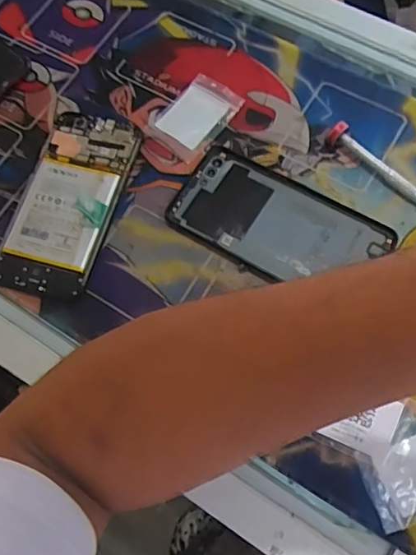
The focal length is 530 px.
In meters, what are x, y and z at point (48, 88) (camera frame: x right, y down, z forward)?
(-0.131, -0.154, 0.443)

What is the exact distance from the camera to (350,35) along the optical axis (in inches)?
18.61

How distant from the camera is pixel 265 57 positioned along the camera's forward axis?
44.9cm

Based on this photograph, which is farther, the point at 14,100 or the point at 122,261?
the point at 14,100

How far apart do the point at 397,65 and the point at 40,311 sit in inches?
13.75

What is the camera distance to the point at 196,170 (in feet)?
1.34

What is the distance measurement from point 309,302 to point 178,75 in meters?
0.32

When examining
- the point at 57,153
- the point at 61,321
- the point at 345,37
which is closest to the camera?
the point at 61,321

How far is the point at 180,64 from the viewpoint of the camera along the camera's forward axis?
447 millimetres

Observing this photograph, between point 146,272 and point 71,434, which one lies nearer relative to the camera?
point 71,434

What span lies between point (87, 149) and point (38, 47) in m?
0.12

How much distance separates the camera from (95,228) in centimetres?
38.5

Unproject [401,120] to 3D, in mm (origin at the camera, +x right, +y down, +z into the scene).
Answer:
(148, -120, 421)

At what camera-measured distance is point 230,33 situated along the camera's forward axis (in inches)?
18.02

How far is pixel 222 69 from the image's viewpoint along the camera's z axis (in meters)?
0.44

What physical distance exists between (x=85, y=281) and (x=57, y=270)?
0.81 inches

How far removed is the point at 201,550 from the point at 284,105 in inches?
42.84

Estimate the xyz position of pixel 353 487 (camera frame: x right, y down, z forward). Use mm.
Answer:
(89, 128, 323)

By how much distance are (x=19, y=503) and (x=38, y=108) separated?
0.33m

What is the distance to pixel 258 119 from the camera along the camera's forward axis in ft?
1.39

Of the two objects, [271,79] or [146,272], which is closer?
[146,272]

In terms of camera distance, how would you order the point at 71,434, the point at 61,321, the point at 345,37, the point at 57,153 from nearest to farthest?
the point at 71,434
the point at 61,321
the point at 57,153
the point at 345,37

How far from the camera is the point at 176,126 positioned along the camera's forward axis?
1.402 feet
